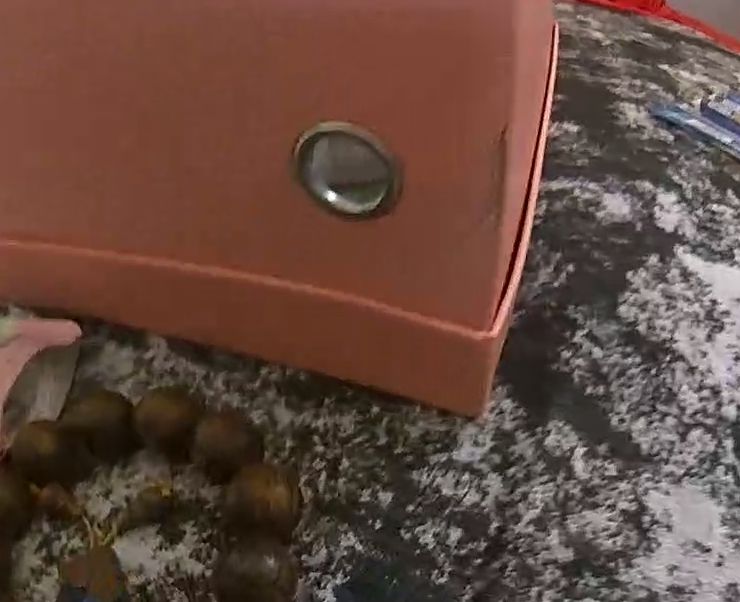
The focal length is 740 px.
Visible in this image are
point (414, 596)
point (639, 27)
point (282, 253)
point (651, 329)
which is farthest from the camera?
point (639, 27)

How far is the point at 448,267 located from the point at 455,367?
3.2cm

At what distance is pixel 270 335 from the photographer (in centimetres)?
19.5

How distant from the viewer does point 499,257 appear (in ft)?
0.496

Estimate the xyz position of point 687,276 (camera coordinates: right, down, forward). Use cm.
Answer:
(12.9, -1.6, 24.2)

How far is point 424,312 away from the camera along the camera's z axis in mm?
168

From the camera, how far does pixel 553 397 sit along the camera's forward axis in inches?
7.57

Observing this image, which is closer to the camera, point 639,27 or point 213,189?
point 213,189

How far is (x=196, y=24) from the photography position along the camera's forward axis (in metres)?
0.136

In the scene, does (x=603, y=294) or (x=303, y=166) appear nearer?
(x=303, y=166)

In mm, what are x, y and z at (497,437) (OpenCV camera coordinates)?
(37, 37, 181)

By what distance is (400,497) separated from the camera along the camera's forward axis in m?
0.166

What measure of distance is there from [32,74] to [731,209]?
0.983 ft

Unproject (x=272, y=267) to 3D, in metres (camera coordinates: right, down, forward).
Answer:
(-0.026, -0.009, 0.178)

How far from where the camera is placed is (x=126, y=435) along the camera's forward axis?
180mm

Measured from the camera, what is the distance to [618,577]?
14.7cm

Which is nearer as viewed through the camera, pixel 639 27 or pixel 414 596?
pixel 414 596

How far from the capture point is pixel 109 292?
211mm

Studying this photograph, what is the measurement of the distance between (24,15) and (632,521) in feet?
0.689

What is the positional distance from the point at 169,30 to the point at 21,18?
0.157ft

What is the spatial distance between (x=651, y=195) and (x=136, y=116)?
234 millimetres

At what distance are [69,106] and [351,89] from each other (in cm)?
8.3

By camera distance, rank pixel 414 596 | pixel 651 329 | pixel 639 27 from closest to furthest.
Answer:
pixel 414 596 < pixel 651 329 < pixel 639 27
